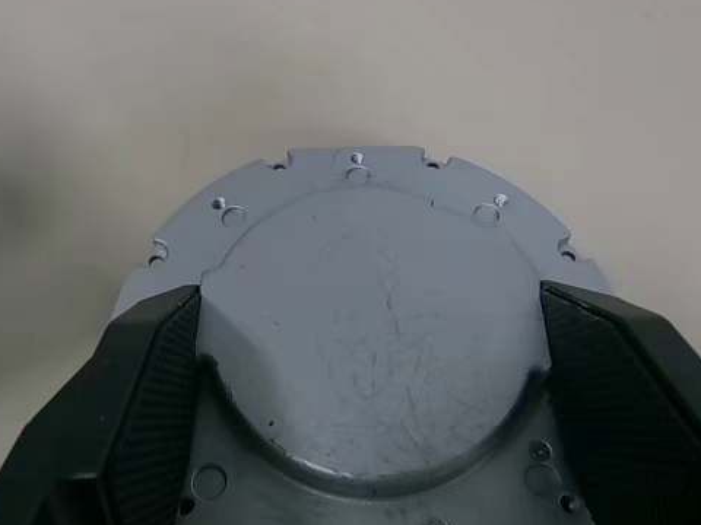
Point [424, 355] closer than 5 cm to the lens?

No

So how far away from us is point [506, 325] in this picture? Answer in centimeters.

9.4 cm

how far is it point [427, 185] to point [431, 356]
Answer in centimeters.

3.6 cm

